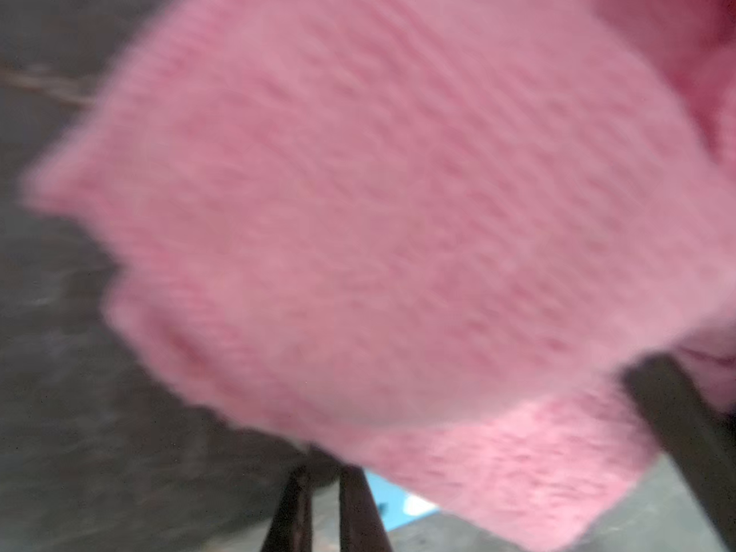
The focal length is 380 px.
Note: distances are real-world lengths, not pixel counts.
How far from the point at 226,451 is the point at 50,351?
1.57 inches

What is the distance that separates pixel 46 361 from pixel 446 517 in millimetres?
121

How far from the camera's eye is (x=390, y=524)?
11.3 centimetres

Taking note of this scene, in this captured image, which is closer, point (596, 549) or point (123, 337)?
point (123, 337)

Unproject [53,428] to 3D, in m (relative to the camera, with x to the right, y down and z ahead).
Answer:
(-0.056, 0.025, 0.061)

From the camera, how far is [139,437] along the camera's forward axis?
7.0 cm

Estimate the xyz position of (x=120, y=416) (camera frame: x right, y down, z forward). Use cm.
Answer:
(-4.7, 2.5, 6.7)

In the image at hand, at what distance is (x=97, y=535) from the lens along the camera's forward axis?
0.071m

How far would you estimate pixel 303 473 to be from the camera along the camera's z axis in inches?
3.50

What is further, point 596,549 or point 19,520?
point 596,549

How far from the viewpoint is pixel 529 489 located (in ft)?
0.305

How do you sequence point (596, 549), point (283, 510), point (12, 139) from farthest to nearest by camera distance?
point (596, 549) > point (283, 510) > point (12, 139)

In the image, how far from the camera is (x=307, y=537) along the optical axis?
79mm

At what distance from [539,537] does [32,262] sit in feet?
0.391

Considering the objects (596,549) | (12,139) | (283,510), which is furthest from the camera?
(596,549)

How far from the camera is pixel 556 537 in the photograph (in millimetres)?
99

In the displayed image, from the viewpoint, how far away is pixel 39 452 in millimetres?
61

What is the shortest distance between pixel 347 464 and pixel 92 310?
0.065 m

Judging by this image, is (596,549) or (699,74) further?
(596,549)

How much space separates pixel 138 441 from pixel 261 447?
26 millimetres

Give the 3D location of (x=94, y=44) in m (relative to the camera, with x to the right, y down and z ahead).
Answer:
(-0.039, -0.030, 0.049)

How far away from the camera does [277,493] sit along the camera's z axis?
92 mm
